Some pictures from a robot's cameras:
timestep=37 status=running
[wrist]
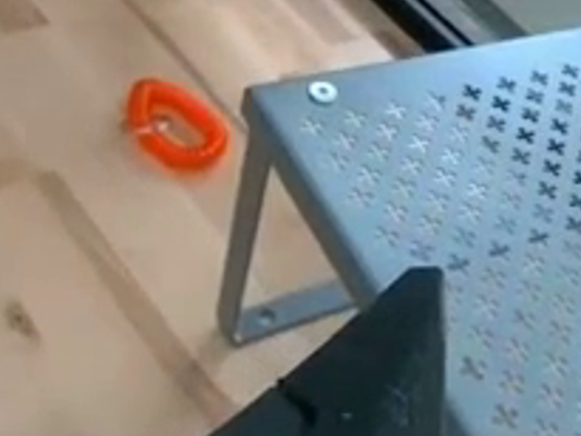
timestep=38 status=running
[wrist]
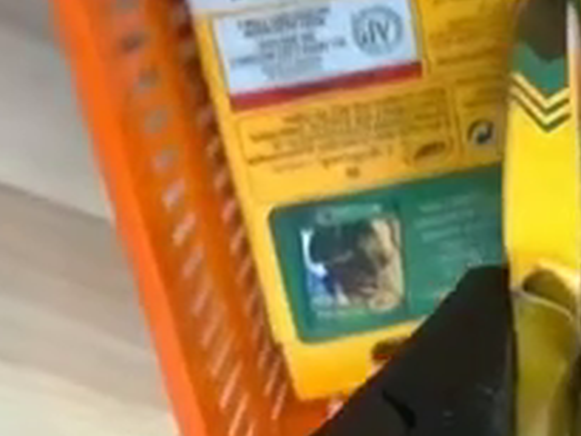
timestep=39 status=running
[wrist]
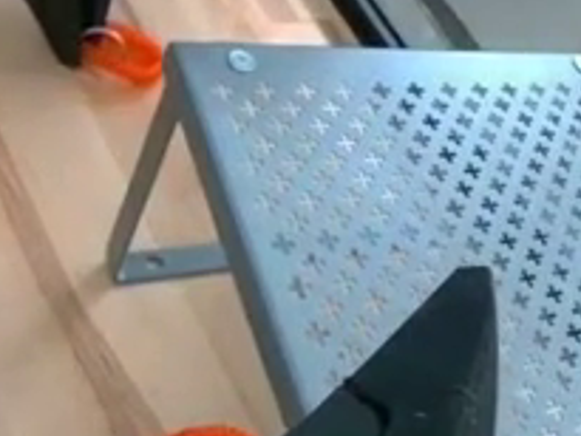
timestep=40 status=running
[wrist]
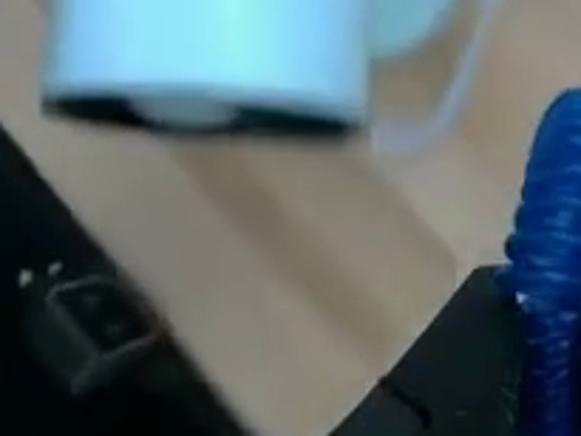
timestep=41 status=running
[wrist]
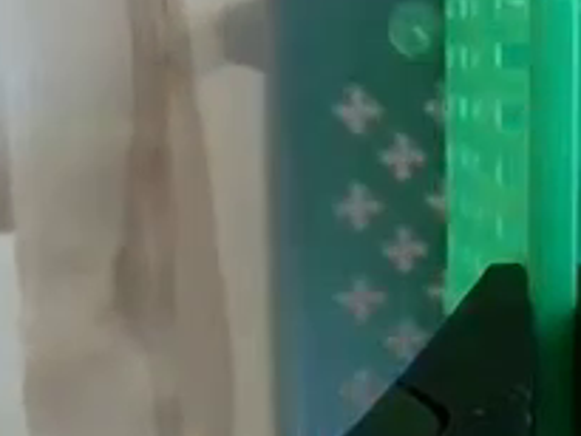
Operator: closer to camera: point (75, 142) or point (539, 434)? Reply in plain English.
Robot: Point (539, 434) is closer to the camera.
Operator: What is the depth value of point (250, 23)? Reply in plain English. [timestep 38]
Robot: About 171mm from the camera.
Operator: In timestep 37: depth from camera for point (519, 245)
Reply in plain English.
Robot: Looks like 280mm.
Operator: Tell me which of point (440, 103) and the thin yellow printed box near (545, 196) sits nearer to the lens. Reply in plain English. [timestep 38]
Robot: The thin yellow printed box near (545, 196) is nearer.
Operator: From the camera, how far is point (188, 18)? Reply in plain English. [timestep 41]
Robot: Close to 281mm.
